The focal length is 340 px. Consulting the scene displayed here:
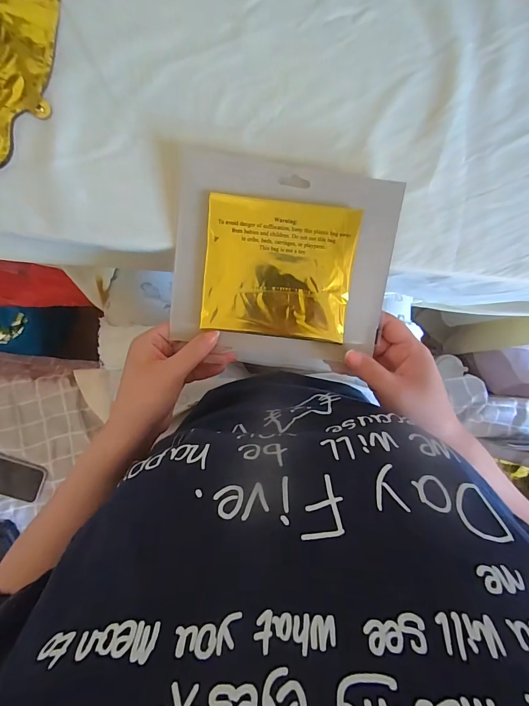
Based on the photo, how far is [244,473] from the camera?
23.0 cm

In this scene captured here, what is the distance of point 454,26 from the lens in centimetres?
29.8

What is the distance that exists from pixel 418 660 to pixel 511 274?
32.1cm

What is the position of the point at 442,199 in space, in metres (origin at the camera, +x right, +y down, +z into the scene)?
(0.164, -0.141, 0.313)

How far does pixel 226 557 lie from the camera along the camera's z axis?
0.186 m

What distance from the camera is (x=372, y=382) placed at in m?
0.305

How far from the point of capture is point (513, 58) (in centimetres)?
30.5

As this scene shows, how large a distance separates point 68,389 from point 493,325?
98.5cm

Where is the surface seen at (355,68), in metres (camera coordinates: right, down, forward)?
(0.081, -0.251, 0.299)

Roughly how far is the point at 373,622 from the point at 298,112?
37.0 centimetres

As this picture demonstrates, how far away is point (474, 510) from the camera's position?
20.9 cm

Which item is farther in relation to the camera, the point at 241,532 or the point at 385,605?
the point at 241,532

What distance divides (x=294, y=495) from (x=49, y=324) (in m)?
0.911

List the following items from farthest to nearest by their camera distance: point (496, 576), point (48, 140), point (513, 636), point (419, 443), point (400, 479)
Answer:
point (48, 140)
point (419, 443)
point (400, 479)
point (496, 576)
point (513, 636)

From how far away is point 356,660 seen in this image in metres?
0.146

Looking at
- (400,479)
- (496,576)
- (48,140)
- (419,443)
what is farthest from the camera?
(48,140)

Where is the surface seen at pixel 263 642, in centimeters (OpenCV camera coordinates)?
(-0.1, 13.1, 15.3)

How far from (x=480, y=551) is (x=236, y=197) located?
301 mm

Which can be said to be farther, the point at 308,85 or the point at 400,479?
the point at 308,85

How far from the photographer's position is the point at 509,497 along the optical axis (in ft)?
1.063

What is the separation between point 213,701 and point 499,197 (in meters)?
0.414

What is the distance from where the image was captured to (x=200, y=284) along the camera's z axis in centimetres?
30.8

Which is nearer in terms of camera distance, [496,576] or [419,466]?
[496,576]
